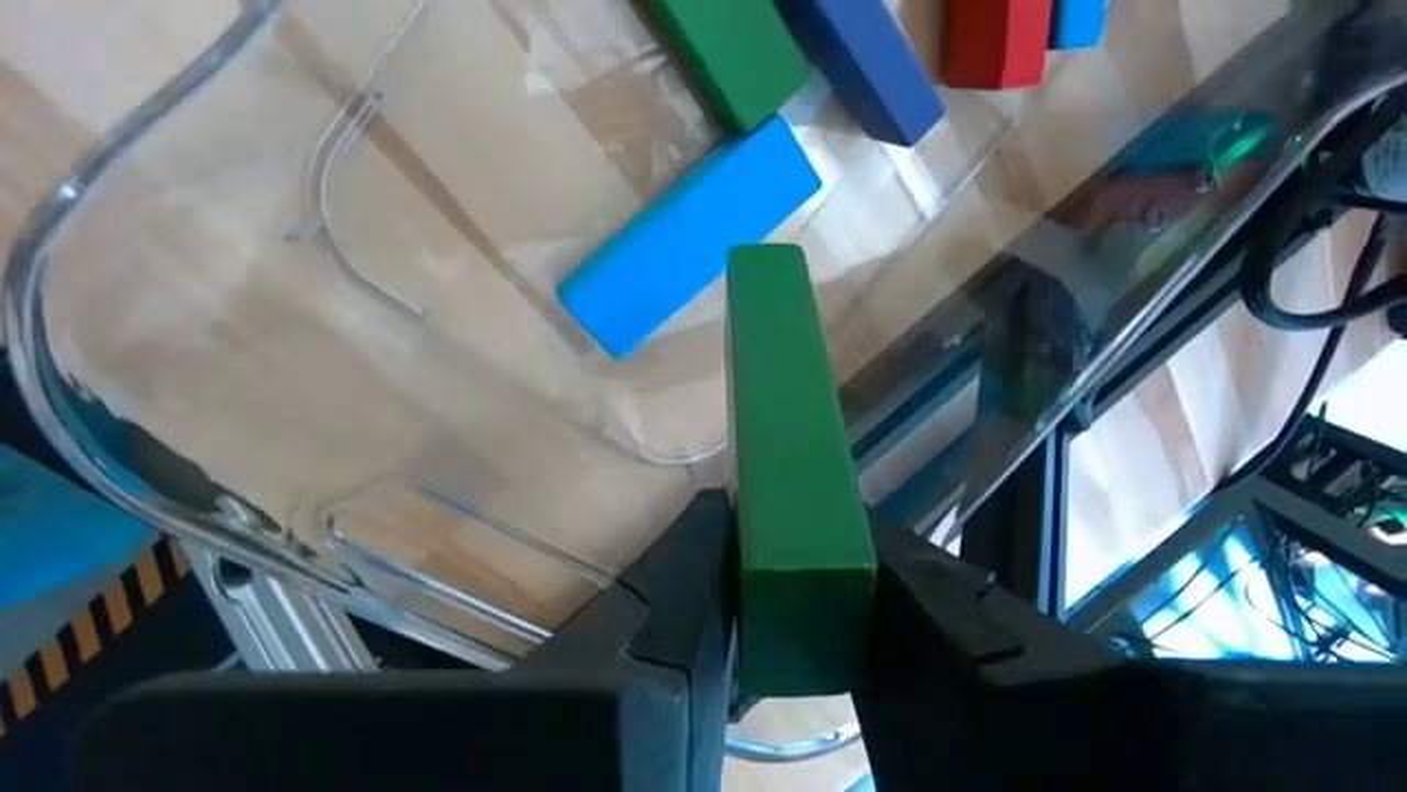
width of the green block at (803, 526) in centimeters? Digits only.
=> 1.4
